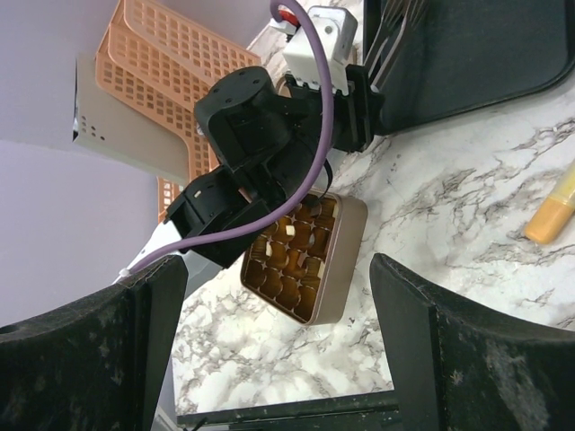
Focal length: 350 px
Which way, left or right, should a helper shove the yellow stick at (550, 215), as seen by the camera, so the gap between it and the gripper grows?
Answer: Right.
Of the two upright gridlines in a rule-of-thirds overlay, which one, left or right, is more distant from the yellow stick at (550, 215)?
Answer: Left.
